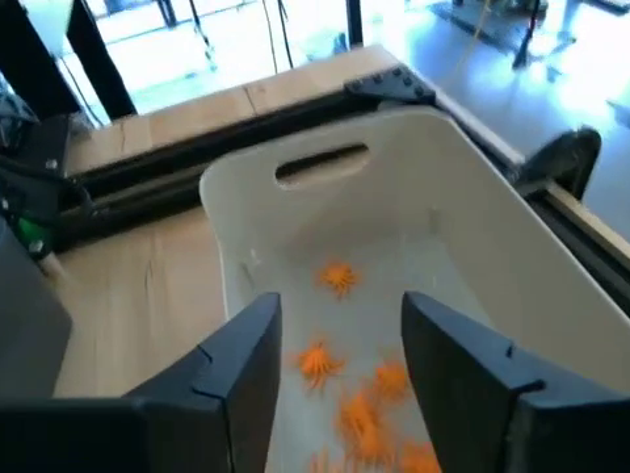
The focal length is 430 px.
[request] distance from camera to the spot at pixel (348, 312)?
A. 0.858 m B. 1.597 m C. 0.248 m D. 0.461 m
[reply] C
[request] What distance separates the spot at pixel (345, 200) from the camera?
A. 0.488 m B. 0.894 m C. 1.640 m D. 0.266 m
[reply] D
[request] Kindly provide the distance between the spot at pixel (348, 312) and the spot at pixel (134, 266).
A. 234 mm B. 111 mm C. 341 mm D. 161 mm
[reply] D
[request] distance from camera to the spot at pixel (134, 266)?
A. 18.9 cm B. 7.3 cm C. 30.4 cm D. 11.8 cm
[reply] C
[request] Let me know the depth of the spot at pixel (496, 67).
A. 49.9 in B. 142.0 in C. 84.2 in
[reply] C
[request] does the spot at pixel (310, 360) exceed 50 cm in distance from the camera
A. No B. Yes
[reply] A
